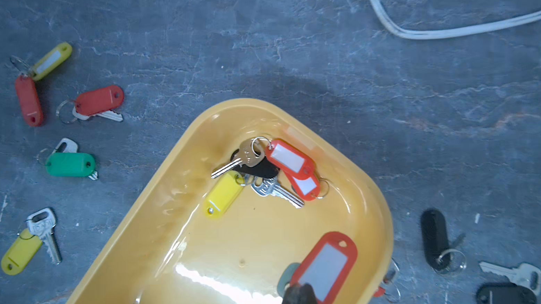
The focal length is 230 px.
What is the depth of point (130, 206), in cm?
23.1
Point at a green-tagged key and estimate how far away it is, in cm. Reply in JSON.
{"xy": [66, 164], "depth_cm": 23.1}
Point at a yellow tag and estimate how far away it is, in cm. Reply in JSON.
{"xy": [57, 56], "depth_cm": 23.8}
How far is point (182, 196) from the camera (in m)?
0.205
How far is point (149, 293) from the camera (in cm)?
22.1
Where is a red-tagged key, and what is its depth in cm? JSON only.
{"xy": [98, 101], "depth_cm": 23.7}
